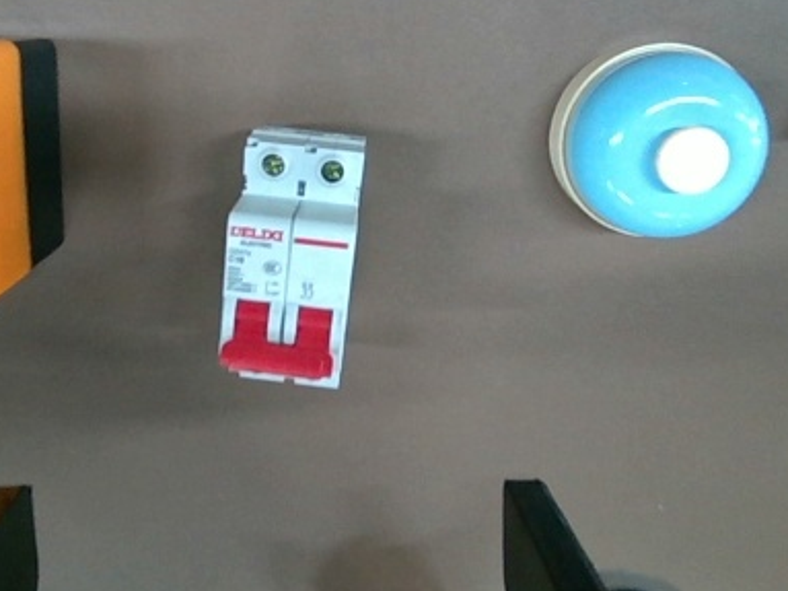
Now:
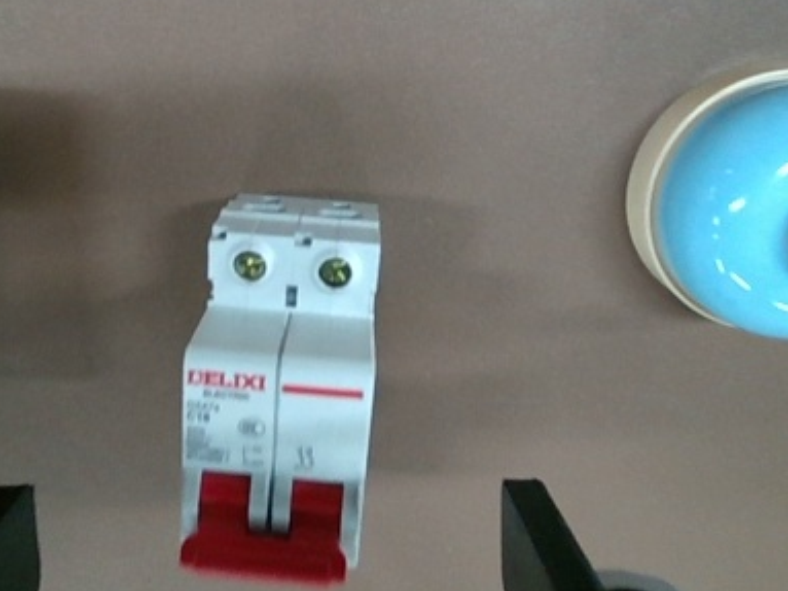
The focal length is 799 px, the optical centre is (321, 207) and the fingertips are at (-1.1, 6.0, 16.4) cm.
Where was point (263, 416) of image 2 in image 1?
[280, 260]
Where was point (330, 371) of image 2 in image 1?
[327, 230]
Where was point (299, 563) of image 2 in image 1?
[300, 360]
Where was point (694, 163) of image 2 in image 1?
[592, 109]
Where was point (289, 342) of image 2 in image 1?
[299, 213]
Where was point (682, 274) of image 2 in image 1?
[581, 189]
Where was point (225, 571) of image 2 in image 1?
[249, 363]
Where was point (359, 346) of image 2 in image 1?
[347, 218]
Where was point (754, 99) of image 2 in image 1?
[635, 63]
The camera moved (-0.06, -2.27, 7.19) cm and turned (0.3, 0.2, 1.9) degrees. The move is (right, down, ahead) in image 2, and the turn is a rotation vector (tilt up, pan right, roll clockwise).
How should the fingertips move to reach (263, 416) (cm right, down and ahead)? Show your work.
In image 1: (280, 260)
Lens distortion: small
Corrected for the turn = (280, 260) rotated by (-0.3, -0.2, -1.9) degrees = (279, 266)
Parallax in y = 266 − 416 = -150 px
Pixels from centre = 266 − 207 = 59 px
Depth = (focal length × move down − pixels from centre × move ahead) ÷ parallax = (799 × (-2.27) − 59 × 7.19) ÷ (-150) = (-1813.73 − 424.21) ÷ (-150) = -2237.94 ÷ (-150) = 14.9 cm
Right of the camera = (x − centre x) × depth ÷ focal length = (263 − 321) × 14.9 ÷ 799 = -1.1 cm
Down from the camera = (y − centre y) × depth ÷ focal length = (416 − 207) × 14.9 ÷ 799 = 3.9 cm
From the fingertips = (right, down, depth) − fingertips = (-1.1, 3.9, 14.9) − (-1.1, 6.0, 16.4) = (0.0, -2.1, -1.5) cm
Between the fingers? no
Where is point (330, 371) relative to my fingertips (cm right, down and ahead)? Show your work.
In image 1: (327, 230)
Lens distortion: small
Corrected for the turn = (327, 230) rotated by (-0.3, -0.2, -1.9) degrees = (325, 234)
Parallax in y = 234 − 371 = -137 px
Pixels from centre = 234 − 207 = 27 px
Depth = (focal length × move down − pixels from centre × move ahead) ÷ parallax = (799 × (-2.27) − 27 × 7.19) ÷ (-137) = (-1813.73 − 194.13) ÷ (-137) = -2007.86 ÷ (-137) = 14.7 cm
Right of the camera = (x − centre x) × depth ÷ focal length = (330 − 321) × 14.7 ÷ 799 = 0.2 cm
Down from the camera = (y − centre y) × depth ÷ focal length = (371 − 207) × 14.7 ÷ 799 = 3.0 cm
From the fingertips = (right, down, depth) − fingertips = (0.2, 3.0, 14.7) − (-1.1, 6.0, 16.4) = (1.3, -3.0, -1.7) cm
Between the fingers? no
